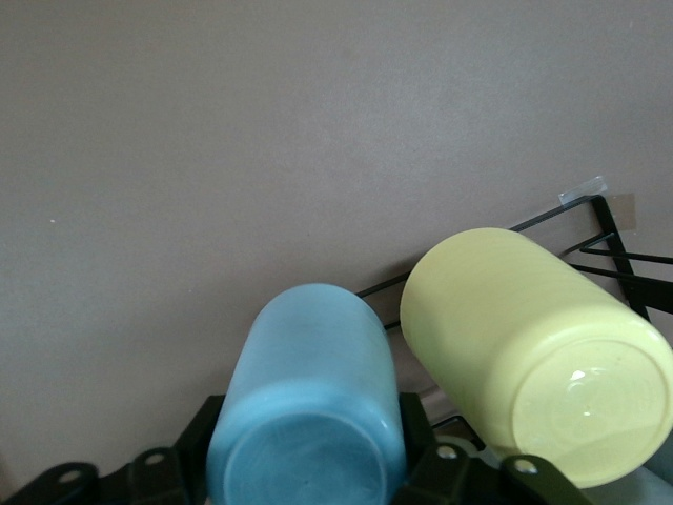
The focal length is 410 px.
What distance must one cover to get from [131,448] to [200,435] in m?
0.202

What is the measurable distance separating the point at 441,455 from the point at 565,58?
0.256 metres

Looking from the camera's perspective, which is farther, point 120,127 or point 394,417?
point 120,127

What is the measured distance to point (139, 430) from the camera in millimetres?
282

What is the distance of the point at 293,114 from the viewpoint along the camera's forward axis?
25.9 cm

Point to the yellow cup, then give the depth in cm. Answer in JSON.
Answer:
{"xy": [536, 352], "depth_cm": 10.8}

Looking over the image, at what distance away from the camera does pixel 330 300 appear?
17.7 centimetres

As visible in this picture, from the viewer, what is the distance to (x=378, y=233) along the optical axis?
0.267m

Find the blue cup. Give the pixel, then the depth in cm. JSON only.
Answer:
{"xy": [307, 405], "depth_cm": 11.2}

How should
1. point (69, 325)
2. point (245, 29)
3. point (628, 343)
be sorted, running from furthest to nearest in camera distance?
point (69, 325) → point (245, 29) → point (628, 343)

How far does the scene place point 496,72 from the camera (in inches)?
10.05

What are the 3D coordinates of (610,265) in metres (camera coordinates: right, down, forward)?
(0.179, 0.006, 0.267)

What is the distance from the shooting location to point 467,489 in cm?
10.2

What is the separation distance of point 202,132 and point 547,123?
0.221m

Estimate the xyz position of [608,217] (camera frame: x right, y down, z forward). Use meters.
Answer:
(0.173, -0.026, 0.260)

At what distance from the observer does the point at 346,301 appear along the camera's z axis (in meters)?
0.181

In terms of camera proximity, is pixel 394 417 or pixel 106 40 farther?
pixel 106 40

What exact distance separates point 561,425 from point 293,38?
24.9 cm

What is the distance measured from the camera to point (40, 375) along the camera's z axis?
0.912 feet
